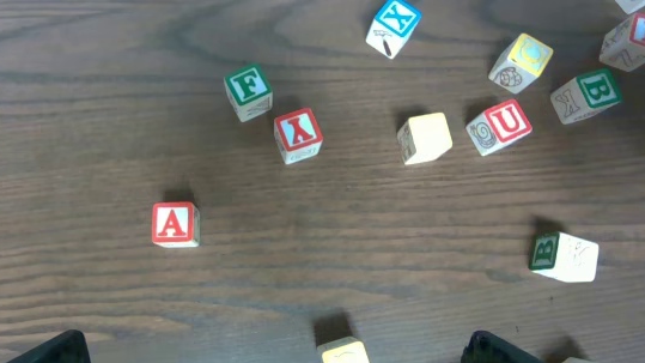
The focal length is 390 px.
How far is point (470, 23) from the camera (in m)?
0.355
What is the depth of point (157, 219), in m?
0.288
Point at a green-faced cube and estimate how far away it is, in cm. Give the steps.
Location: (248, 85)
Edge pixels: (238, 70), (260, 114)
Size in pixels = sqrt((260 - 238)^2 + (114 - 70)^2) = 49 px
Physical size ≈ 3.9 cm
Depth = focal length * physical size / size in pixels = 390 * 3.9 / 49 = 31.0 cm
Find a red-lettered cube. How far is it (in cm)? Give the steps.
Location: (176, 225)
Edge pixels: (152, 225), (199, 225)
Size in pixels = 199 - 152 = 47 px
Physical size ≈ 3.4 cm
Depth = focal length * physical size / size in pixels = 390 * 3.4 / 47 = 28.2 cm
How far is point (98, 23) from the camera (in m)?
0.351
